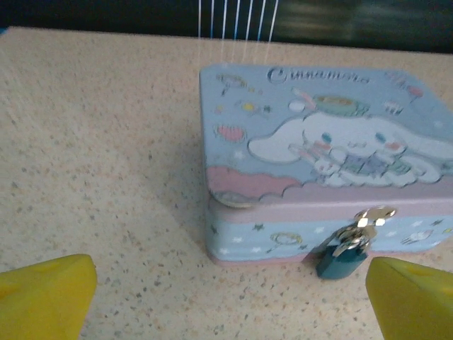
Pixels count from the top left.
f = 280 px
**Question:** Which side, right or left, should the arm veer to deliberately nudge the tin box located at (311, 142)?
**Answer:** right

**Question:** Which side edge, right or left, would the tin box located at (311, 142) leave the frame through if it took the shortest horizontal path out?
**Answer:** right

**Question:** If this photo were rotated 90 degrees clockwise, would the padlock located at (340, 260) end up nearer the bottom or top?
**Answer:** bottom

